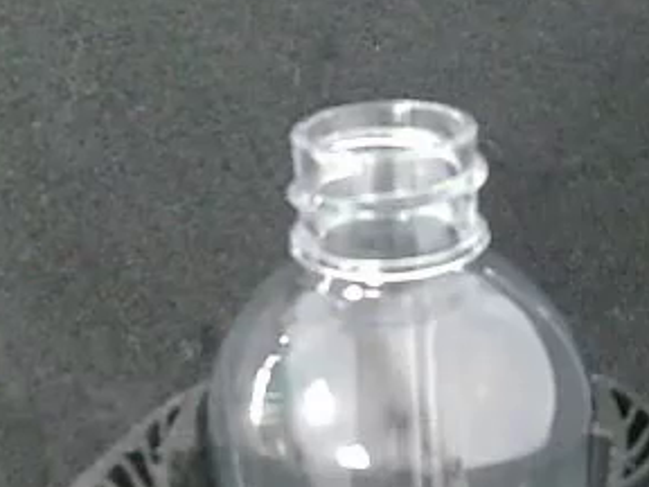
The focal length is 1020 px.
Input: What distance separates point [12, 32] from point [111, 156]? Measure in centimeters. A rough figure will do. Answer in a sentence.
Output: The vector from point [12, 32] to point [111, 156] has a length of 4 cm.
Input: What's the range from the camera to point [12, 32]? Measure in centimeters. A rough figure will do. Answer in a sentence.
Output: Point [12, 32] is at a depth of 25 cm.
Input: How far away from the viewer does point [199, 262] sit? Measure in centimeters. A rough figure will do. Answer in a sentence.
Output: The camera sees point [199, 262] at a depth of 22 cm.
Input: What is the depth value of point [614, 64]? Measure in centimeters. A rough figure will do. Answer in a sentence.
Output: The camera depth at point [614, 64] is 22 cm.
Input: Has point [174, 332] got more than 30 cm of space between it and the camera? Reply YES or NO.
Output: NO
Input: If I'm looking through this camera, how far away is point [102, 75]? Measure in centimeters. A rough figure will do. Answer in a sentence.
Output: Along the camera's viewing axis, point [102, 75] is 24 cm out.
